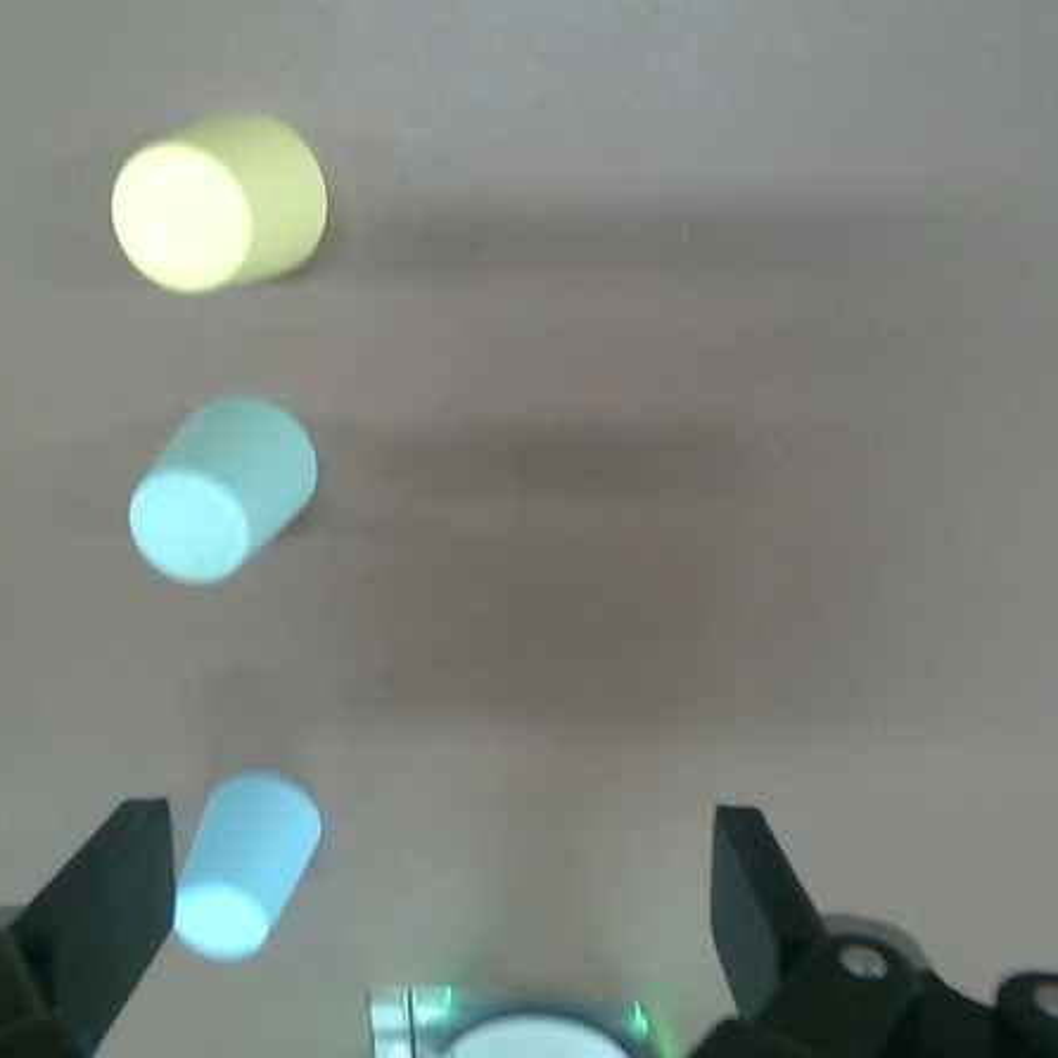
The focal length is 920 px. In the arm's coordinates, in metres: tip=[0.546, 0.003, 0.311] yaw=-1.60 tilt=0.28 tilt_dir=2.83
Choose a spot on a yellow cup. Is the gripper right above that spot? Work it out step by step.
Yellow cup: pixel (217, 205)
Where the gripper would land: (534, 374)
Error right in the image ≈ -0.120 m
Error up in the image ≈ 0.089 m
Image right, in the arm's axes = (cos(yaw), sin(yaw)) = (cos(-1.60), sin(-1.60)) = (-0.029, -1.000)
Image up, in the arm's axes = (-sin(yaw), cos(yaw)) = (1.000, -0.029)
Move = error right × image right + error up × image up = -0.120 × (-0.029, -1.000) + 0.089 × (1.000, -0.029) = (0.092, 0.117) m
Goal = tip + move = (0.546, 0.003) + (0.092, 0.117) = (0.638, 0.120) m
Distance to move = √(0.092² + 0.117²) = 0.149 m
Lined up (within 0.02 m)? 0.149 ≥ 0.02, so no
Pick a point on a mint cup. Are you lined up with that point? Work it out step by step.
Mint cup: pixel (221, 489)
Where the gripper would land: (534, 374)
Error right in the image ≈ -0.136 m
Error up in the image ≈ -0.034 m
Image right, in the arm's axes = (cos(yaw), sin(yaw)) = (cos(-1.60), sin(-1.60)) = (-0.029, -1.000)
Image up, in the arm's axes = (-sin(yaw), cos(yaw)) = (1.000, -0.029)
Move = error right × image right + error up × image up = -0.136 × (-0.029, -1.000) + (-0.034) × (1.000, -0.029) = (-0.030, 0.137) m
Goal = tip + move = (0.546, 0.003) + (-0.030, 0.137) = (0.516, 0.140) m
Distance to move = √((-0.030)² + 0.137²) = 0.140 m
Lined up (within 0.02 m)? 0.140 ≥ 0.02, so no
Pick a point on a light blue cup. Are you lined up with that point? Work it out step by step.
Light blue cup: pixel (247, 864)
Where the gripper would land: (534, 374)
Error right in the image ≈ -0.161 m
Error up in the image ≈ -0.271 m
Image right, in the arm's axes = (cos(yaw), sin(yaw)) = (cos(-1.60), sin(-1.60)) = (-0.029, -1.000)
Image up, in the arm's axes = (-sin(yaw), cos(yaw)) = (1.000, -0.029)
Move = error right × image right + error up × image up = -0.161 × (-0.029, -1.000) + (-0.271) × (1.000, -0.029) = (-0.266, 0.169) m
Goal = tip + move = (0.546, 0.003) + (-0.266, 0.169) = (0.280, 0.172) m
Distance to move = √((-0.266)² + 0.169²) = 0.315 m
Lined up (within 0.02 m)? 0.315 ≥ 0.02, so no
